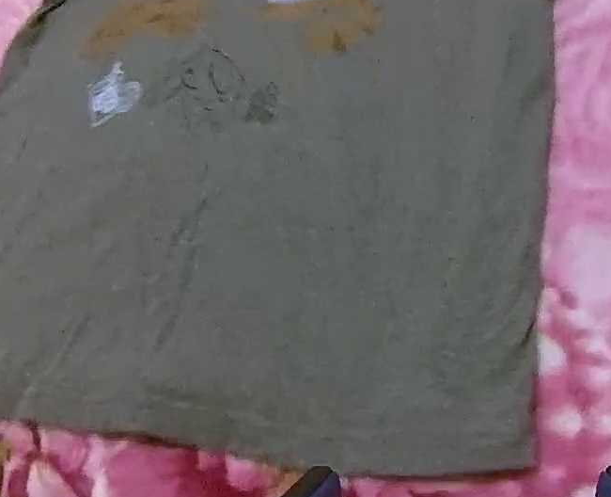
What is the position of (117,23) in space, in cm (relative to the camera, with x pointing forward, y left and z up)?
(50.5, 14.8, 17.0)

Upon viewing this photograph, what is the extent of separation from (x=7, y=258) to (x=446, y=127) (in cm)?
29.7

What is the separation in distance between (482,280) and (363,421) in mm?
80

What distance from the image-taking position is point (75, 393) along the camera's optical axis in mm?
369

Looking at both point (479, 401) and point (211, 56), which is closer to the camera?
point (479, 401)

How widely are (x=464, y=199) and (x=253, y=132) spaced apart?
132 mm

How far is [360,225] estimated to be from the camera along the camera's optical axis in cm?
33.4

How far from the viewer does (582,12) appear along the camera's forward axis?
0.33 metres

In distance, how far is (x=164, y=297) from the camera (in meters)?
0.37

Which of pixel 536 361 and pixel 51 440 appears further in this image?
pixel 51 440

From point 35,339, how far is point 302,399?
0.19m

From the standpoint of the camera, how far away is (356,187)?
34.4 cm

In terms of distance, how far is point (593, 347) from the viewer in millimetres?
264

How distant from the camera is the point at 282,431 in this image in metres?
0.31

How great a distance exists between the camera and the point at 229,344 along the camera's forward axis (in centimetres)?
33.9

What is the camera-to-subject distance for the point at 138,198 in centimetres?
40.7

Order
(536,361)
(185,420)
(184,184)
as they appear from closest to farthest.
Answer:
(536,361), (185,420), (184,184)

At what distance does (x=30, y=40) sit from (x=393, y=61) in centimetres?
35.0

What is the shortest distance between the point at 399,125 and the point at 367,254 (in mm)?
71

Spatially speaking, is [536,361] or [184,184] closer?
[536,361]

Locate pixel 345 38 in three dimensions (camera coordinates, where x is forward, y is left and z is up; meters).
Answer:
(0.391, -0.019, 0.120)

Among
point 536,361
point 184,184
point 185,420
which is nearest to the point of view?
point 536,361

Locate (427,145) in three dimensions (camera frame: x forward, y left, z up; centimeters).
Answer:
(33.6, -5.8, 5.0)
